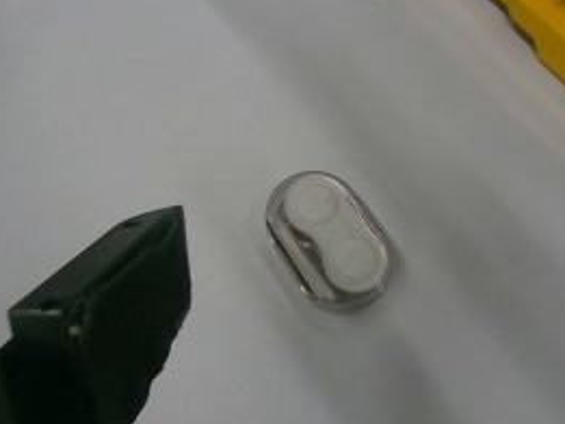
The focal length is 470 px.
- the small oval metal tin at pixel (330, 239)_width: 42 millimeters
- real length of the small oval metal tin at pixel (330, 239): 63 millimeters
